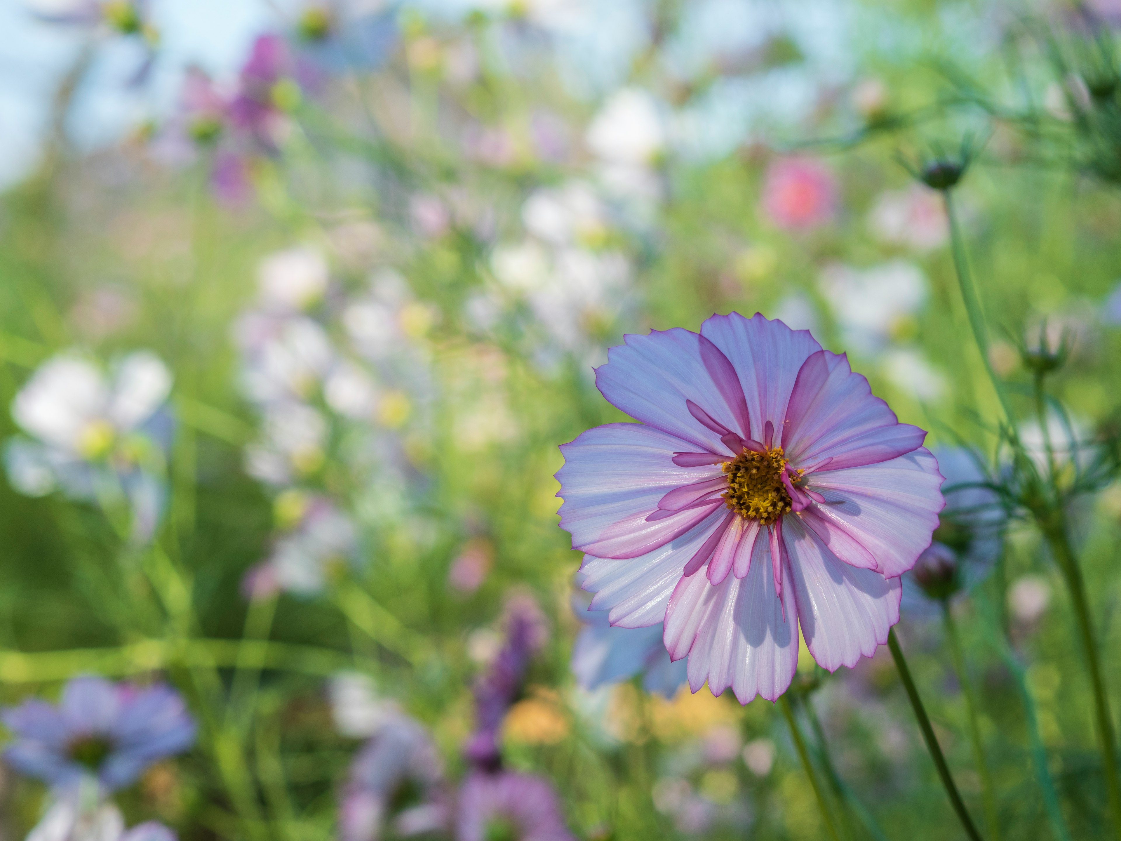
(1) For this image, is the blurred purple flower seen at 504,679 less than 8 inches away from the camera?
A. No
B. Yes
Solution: A. No
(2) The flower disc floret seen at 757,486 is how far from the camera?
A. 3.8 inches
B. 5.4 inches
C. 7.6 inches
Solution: C. 7.6 inches
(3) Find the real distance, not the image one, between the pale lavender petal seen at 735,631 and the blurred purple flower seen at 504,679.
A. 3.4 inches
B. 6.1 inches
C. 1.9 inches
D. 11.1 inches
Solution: B. 6.1 inches
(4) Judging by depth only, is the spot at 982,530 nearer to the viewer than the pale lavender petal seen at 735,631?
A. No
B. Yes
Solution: A. No
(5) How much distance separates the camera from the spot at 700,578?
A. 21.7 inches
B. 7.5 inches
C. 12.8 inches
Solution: B. 7.5 inches
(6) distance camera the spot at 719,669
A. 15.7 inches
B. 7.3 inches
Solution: B. 7.3 inches
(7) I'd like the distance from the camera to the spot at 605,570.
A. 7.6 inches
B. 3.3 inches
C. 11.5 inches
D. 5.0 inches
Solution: A. 7.6 inches
